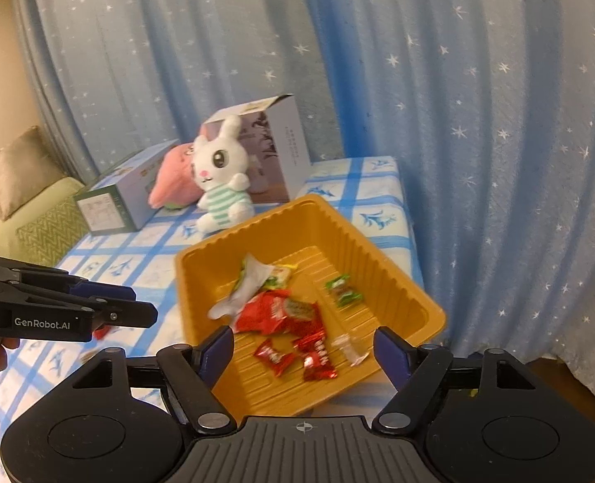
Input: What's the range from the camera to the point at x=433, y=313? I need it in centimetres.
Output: Roughly 23.2 cm
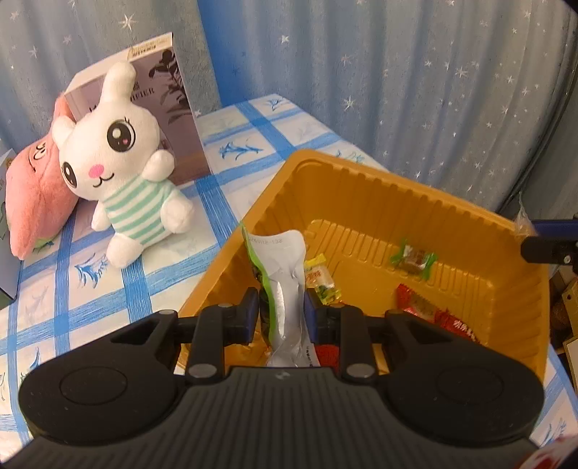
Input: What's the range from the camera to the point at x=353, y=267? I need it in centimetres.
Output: Roughly 24.7 cm
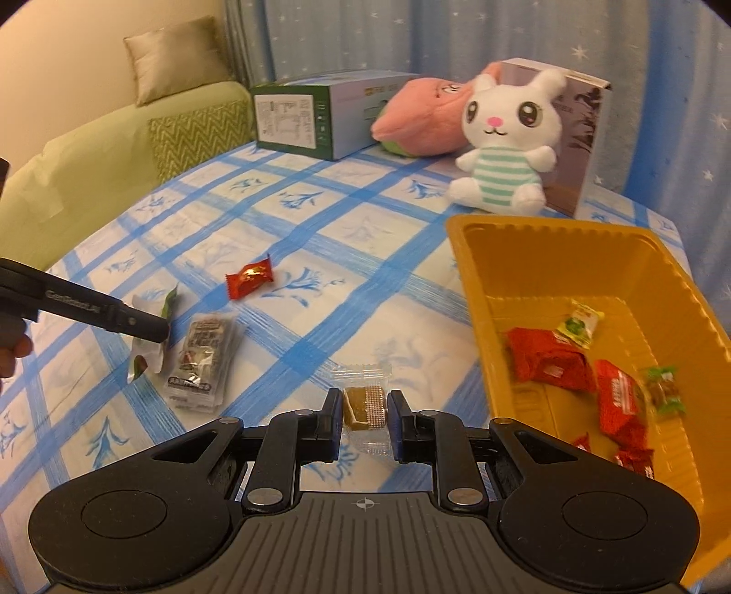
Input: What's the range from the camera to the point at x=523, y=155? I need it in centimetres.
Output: Roughly 30.8 cm
